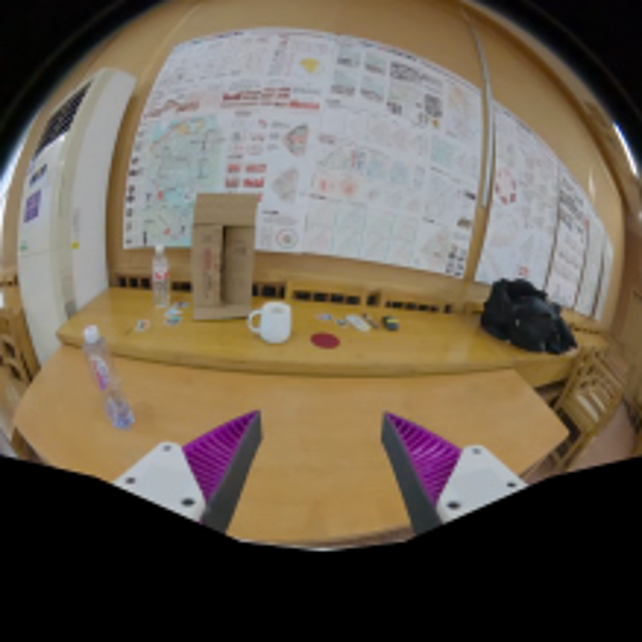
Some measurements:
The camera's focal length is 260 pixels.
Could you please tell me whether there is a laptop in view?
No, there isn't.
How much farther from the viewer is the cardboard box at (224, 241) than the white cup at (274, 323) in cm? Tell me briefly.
Something like 12.0 centimetres.
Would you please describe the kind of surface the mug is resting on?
It is resting on a light brown wooden surface.
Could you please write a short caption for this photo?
A gripper with purple-lined jaws faces a wooden work area with assorted items and a wall of printed posters.
